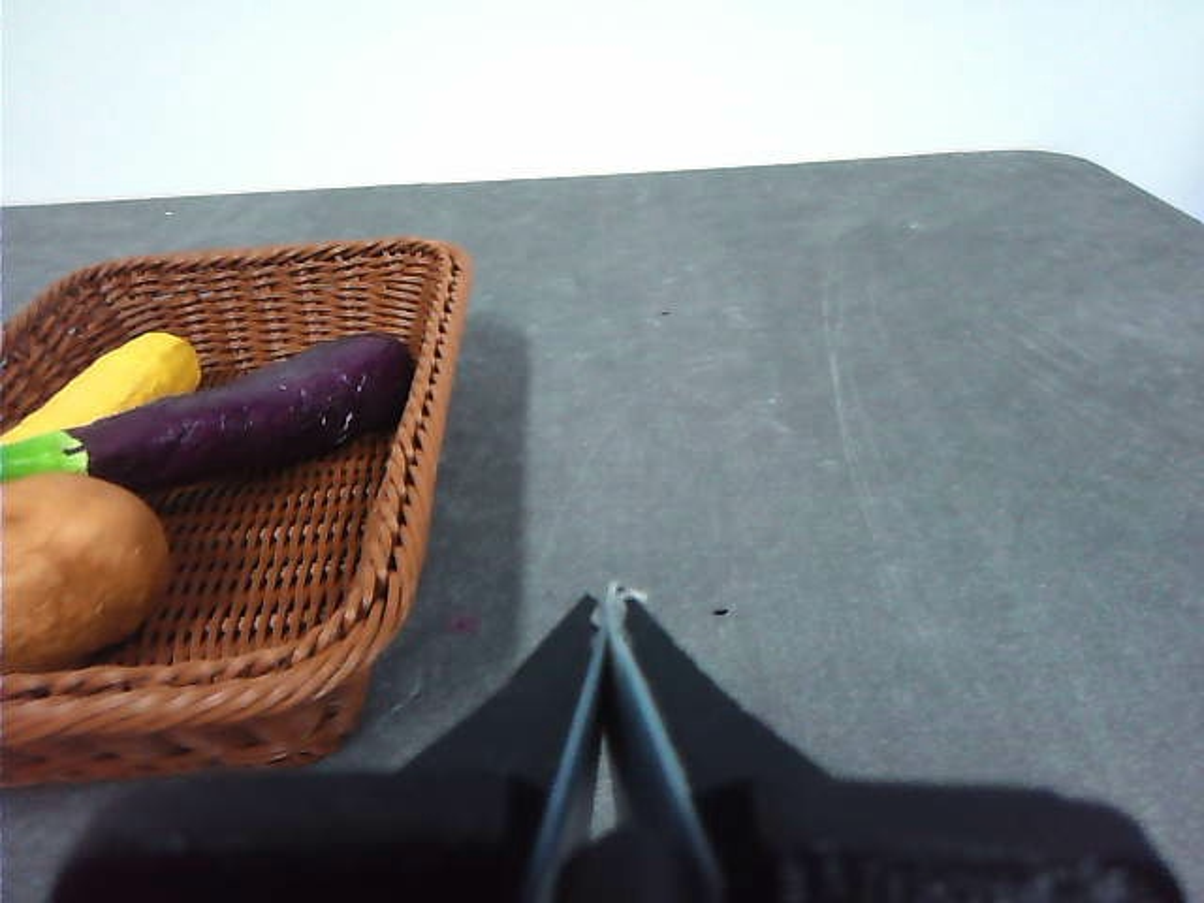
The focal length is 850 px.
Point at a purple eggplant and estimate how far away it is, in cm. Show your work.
Location: (294, 409)
Opposite edges: (198, 391), (225, 475)
Size in the image = sqrt((225 - 198)**2 + (475 - 391)**2) = 88 px
Real size ~ 3.3 cm
Depth = focal length * real size / size in the image = 850 * 3.3 / 88 = 31.9 cm
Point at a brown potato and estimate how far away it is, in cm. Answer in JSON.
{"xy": [85, 544], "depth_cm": 24.0}
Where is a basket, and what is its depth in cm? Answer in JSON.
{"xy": [294, 559], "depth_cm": 31.0}
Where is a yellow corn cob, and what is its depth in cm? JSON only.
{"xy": [157, 365], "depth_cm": 35.9}
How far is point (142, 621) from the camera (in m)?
0.265
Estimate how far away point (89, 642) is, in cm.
24.4
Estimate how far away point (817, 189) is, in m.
0.659
